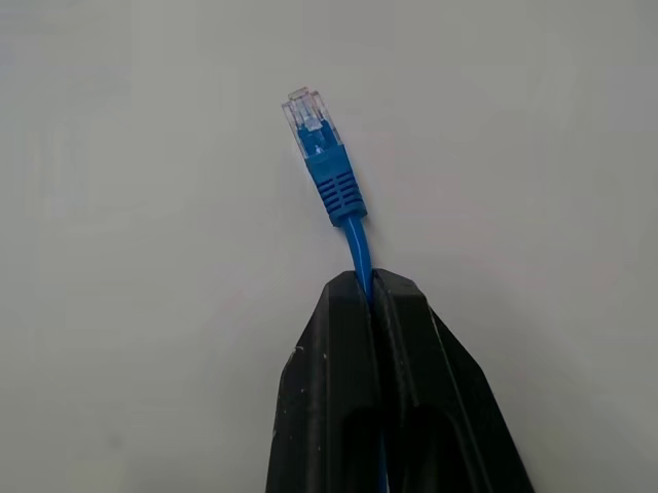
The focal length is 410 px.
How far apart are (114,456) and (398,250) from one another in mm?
88

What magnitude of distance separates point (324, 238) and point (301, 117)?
40 millimetres

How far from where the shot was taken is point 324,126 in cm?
11.9

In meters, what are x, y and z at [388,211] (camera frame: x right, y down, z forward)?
(0.019, -0.010, 0.117)

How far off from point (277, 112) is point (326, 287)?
2.66 inches

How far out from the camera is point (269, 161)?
0.400 ft

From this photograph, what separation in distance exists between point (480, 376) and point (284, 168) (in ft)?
0.264

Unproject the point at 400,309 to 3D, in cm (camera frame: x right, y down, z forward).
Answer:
(1.4, 1.1, 7.3)

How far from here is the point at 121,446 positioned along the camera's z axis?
0.096 metres

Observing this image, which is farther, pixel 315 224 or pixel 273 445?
pixel 315 224

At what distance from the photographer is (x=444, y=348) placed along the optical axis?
0.068m

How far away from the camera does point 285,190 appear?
11.8cm

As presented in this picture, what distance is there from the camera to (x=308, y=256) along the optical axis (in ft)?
0.365

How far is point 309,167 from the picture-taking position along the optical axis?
0.352 ft

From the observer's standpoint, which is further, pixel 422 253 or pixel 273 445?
pixel 422 253

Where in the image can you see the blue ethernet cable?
(357, 237)

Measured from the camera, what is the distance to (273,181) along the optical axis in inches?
4.70
